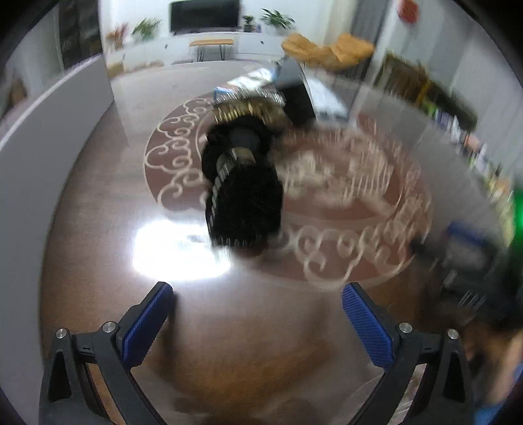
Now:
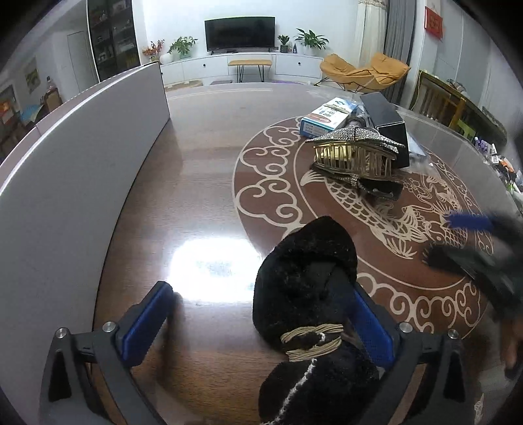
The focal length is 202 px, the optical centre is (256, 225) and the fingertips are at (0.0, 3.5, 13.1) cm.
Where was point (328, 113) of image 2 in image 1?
[243, 82]
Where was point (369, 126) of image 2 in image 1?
[271, 88]
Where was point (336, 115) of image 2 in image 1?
[251, 83]
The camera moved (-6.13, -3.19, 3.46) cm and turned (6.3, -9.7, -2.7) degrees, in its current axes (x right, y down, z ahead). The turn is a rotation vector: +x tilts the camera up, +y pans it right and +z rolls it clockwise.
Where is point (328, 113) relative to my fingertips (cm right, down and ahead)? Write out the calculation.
Same point in image 1: (243, 82)
Lens distortion: too large to triangulate
Depth ≈ 22.0 cm
Right of the camera ≈ 9.2 cm
Down from the camera ≈ -14.5 cm
From the fingertips = (right, down, depth) - fingertips = (9.2, -14.5, 22.0) - (0.0, 3.5, 13.1) = (9.2, -18.0, 8.9) cm
Between the fingers? no
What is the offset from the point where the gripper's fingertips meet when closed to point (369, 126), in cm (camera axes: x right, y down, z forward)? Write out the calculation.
Same point in image 1: (271, 88)
Lens distortion: too large to triangulate
Depth ≈ 17.4 cm
Right of the camera ≈ 12.3 cm
Down from the camera ≈ -10.8 cm
From the fingertips = (right, down, depth) - fingertips = (12.3, -10.8, 17.4) - (0.0, 3.5, 13.1) = (12.3, -14.3, 4.3) cm
Between the fingers? no
